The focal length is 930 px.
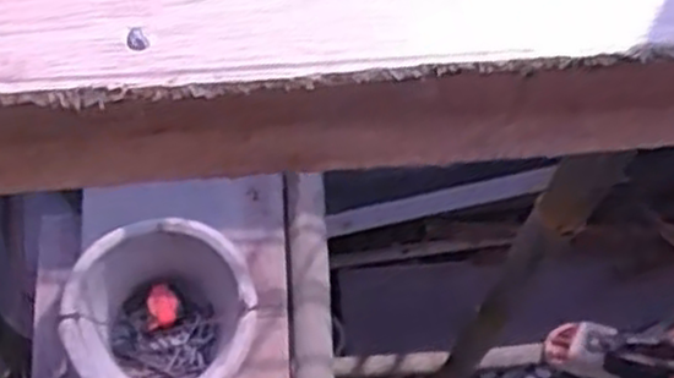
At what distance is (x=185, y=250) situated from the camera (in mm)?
1310

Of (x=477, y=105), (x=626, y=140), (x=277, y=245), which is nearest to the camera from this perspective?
(x=477, y=105)

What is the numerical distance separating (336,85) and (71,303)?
3.508ft

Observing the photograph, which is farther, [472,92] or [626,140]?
[626,140]

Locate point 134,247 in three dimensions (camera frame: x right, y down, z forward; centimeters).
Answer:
(-28.3, 8.2, 129.0)

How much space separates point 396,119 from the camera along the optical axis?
24.0cm

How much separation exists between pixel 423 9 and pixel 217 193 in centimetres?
127.6

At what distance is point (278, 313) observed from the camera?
139.6 centimetres

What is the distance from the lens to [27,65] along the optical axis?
8.41 inches

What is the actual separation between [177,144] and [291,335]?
3.816ft

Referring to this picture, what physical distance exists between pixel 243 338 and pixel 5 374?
1.13 m

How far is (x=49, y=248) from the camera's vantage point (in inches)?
57.93

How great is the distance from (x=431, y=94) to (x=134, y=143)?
0.08 metres

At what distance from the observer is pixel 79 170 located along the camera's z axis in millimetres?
256

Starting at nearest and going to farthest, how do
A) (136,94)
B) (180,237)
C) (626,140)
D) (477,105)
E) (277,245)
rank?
(136,94) < (477,105) < (626,140) < (180,237) < (277,245)

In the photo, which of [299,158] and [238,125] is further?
[299,158]

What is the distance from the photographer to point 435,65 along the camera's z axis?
0.22 metres

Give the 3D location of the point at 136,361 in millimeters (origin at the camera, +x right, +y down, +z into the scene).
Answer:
(-294, 253, 1356)

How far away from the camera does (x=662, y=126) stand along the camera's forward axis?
10.39 inches

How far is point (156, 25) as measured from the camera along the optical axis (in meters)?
0.22

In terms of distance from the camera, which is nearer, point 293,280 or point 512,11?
point 512,11

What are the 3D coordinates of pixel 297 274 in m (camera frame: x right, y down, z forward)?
(-0.059, 0.127, 1.375)

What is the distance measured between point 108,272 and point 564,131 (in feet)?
3.67
